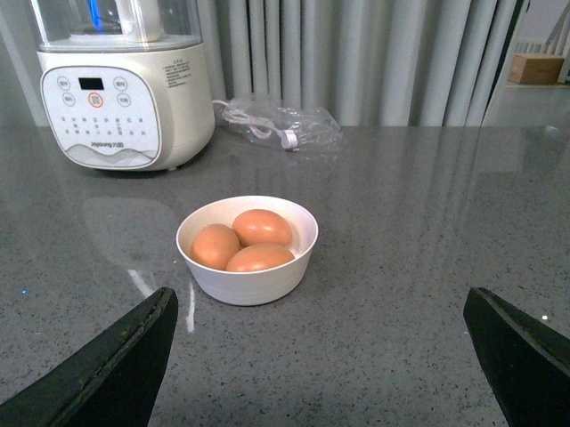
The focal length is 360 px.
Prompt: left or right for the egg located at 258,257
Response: Left

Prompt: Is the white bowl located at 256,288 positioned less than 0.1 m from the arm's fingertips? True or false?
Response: False

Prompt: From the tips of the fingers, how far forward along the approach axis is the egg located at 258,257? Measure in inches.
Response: 5.6 in

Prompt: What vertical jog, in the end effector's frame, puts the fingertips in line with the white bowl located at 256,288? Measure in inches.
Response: Down 4.2 in

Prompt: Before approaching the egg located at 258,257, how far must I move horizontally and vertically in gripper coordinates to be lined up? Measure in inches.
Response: Left 1.1 in; down 3.6 in

